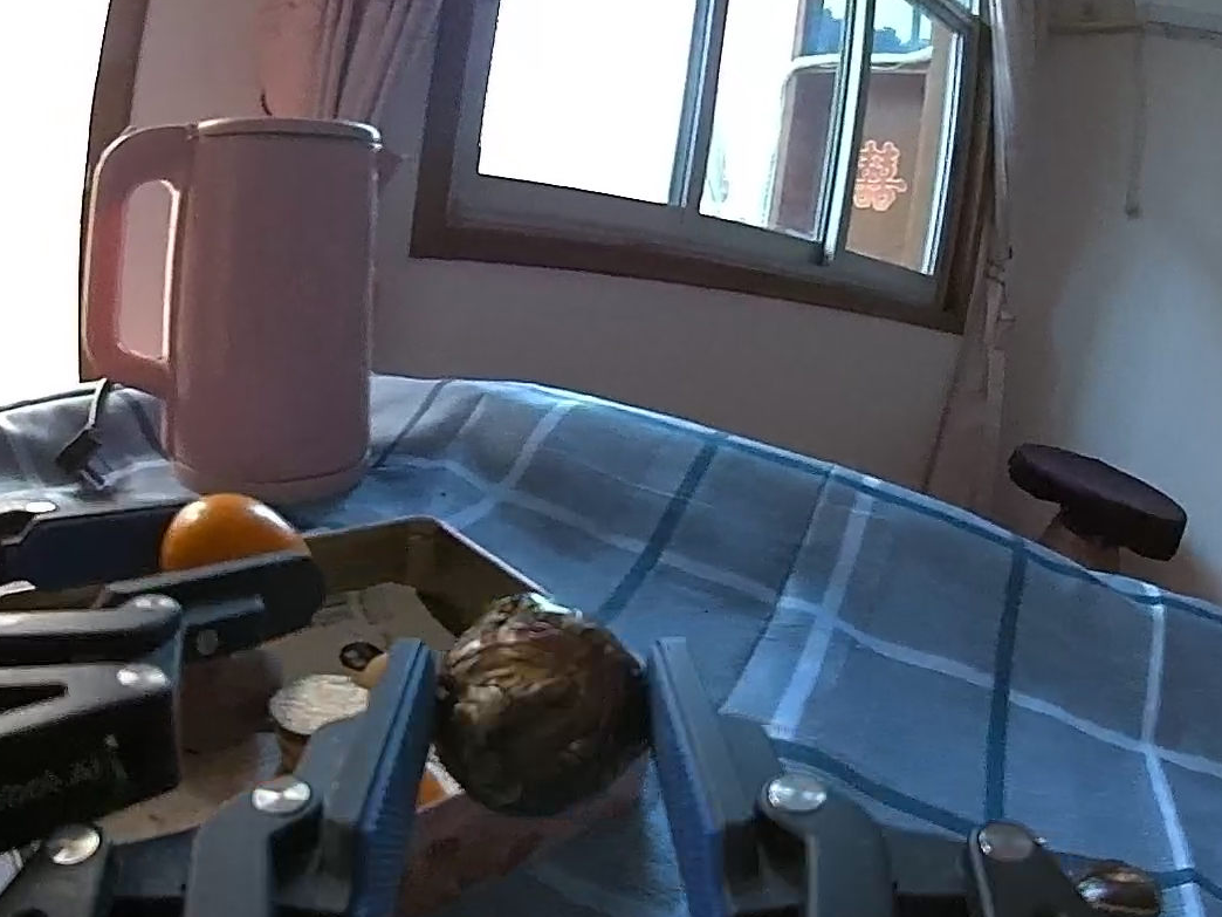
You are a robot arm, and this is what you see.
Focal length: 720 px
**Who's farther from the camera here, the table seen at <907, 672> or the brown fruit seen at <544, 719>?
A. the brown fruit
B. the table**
B. the table

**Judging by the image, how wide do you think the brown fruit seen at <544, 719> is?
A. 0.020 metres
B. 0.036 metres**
B. 0.036 metres

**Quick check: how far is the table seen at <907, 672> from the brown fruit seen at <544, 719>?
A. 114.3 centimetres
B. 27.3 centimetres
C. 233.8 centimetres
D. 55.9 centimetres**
B. 27.3 centimetres

